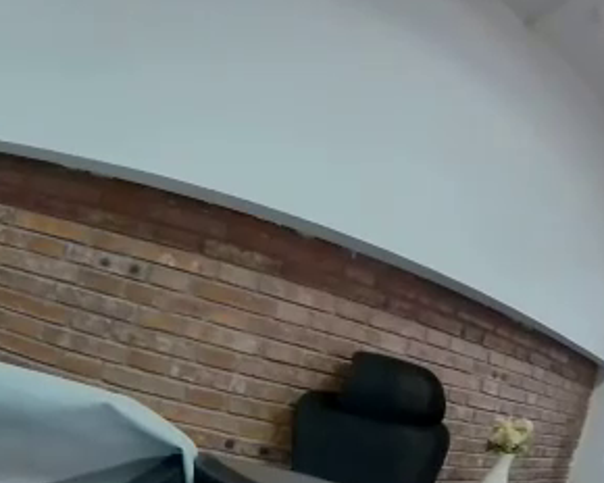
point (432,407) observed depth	87.1 centimeters
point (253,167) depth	80.2 centimeters
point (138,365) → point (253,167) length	60.7 centimeters
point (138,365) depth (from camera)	70.8 centimeters
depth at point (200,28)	83.2 centimeters
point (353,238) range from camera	88.7 centimeters
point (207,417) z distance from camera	75.3 centimeters
